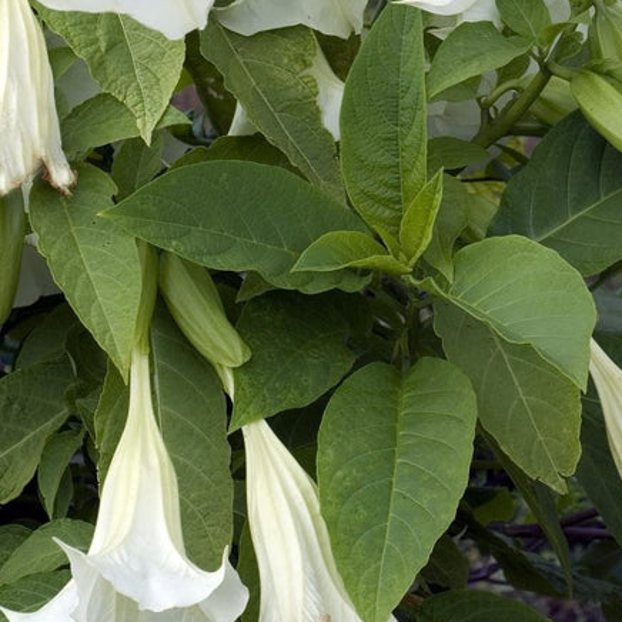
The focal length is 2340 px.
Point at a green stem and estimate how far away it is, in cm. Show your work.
Position in the image: (514, 110)
Edges: (480, 144), (549, 70)
Apparent size = sqrt((549 - 480)^2 + (144 - 70)^2) = 101 px
Real size ≈ 6.6 cm
Depth = focal length * real size / apparent size = 2340 * 6.6 / 101 = 152.9 cm
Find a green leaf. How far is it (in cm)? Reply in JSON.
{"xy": [393, 475], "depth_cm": 131.5}
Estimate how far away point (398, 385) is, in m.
1.394
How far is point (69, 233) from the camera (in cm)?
135.8
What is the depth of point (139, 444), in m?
1.348
